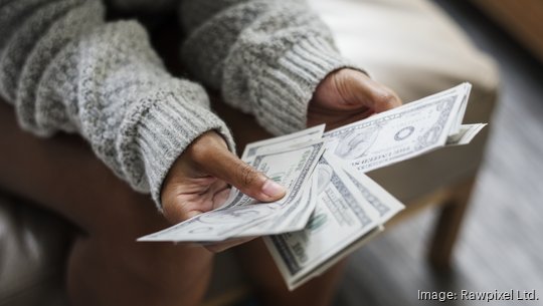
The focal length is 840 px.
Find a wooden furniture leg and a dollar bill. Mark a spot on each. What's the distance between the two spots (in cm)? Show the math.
Wooden furniture leg: at (449, 225), depth ~ 104.2 cm
Dollar bill: at (244, 205), depth ~ 60.6 cm
Difference across the image ~ 24.7 cm
Depth difference = 104.2 - 60.6 = 43.6 cm
Straight-line distance = sqrt(difference across the image**2 + depth difference**2) = sqrt(24.7**2 + 43.6**2) = 50.1 cm
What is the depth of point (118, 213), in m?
0.707
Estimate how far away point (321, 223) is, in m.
0.577
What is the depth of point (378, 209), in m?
0.564
